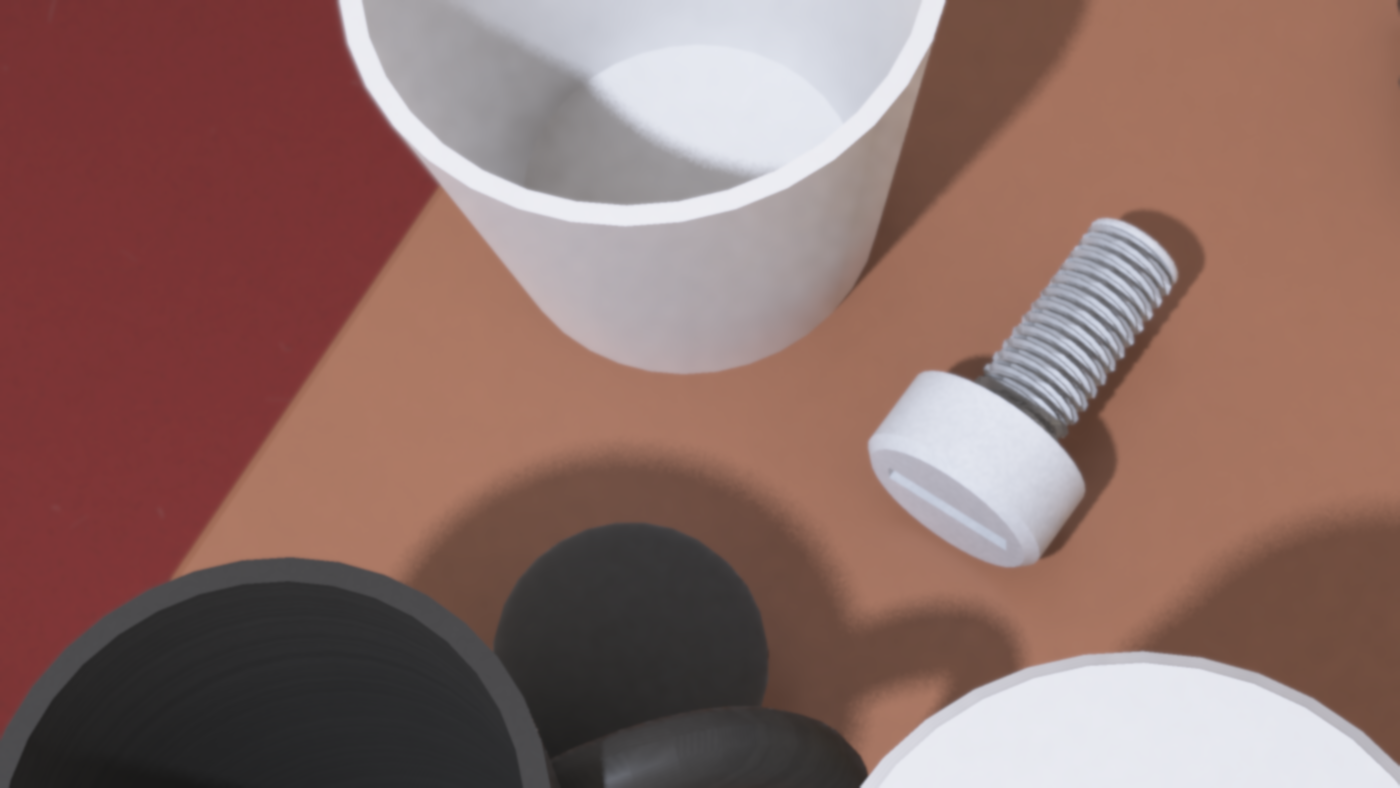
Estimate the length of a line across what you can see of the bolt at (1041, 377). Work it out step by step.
Actual size ≈ 5.5 cm
Edge pixels: (931, 530), (1146, 234)
Size in the image = √((1146 - 931)² + (530 - 234)²) = 366 px
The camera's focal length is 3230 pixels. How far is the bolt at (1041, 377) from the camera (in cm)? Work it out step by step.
Depth = focal length · actual size / size in the image = 3230 · 5.5 / 366 = 48.5 cm
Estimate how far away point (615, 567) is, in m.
0.45
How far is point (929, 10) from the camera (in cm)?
44.0
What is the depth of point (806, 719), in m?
0.39
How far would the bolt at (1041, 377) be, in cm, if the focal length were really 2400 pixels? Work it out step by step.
Depth = focal length · actual size / size in the image = 2400 · 5.5 / 366 = 36.1 cm
